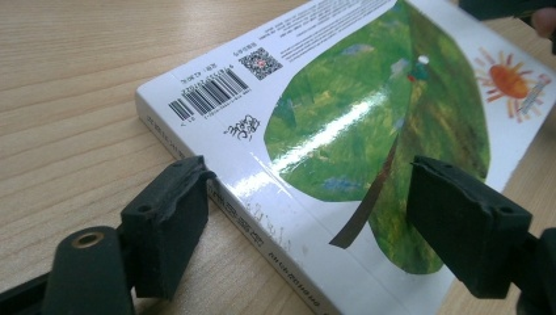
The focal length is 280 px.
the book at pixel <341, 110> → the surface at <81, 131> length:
10.1 centimeters
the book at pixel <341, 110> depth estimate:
11.1 centimeters
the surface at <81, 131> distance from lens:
10.9 centimeters
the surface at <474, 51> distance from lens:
16.2 centimeters
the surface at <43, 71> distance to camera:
11.8 centimeters
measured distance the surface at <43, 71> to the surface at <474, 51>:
21.6 centimeters
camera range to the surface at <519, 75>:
16.0 centimeters
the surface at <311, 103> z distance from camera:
11.0 centimeters
